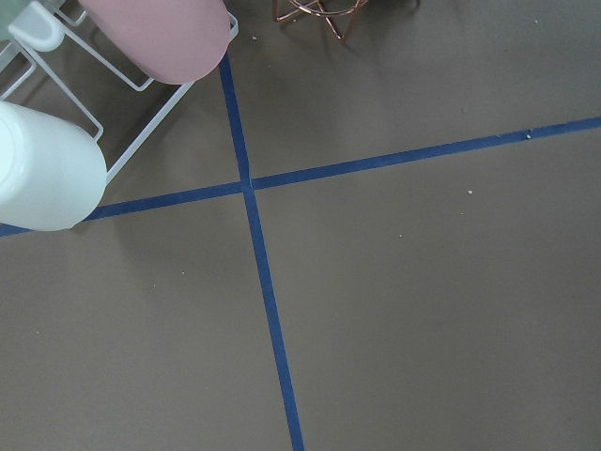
Question: Along the viewing direction, how far away is the point at 196,368? Use millimetres.
Answer: 370

Question: depth from camera for the point at 368,368
Use millimetres.
Answer: 384

Question: From this vantage point, how far off is the point at 204,119? Use millimetres.
Answer: 377

Question: Work out how far the point at 509,19 is from the camera's viewpoint. Use millimetres.
Answer: 406

Question: Looking at this photo, what's the depth of the point at 251,20? Use millimetres.
Answer: 383

Question: Tell me how far into the scene the point at 236,144 sits, measured from the camera. Use millimetres.
Answer: 379

Question: Estimate how far from the lens the point at 408,223 is. Use millimetres.
Answer: 391

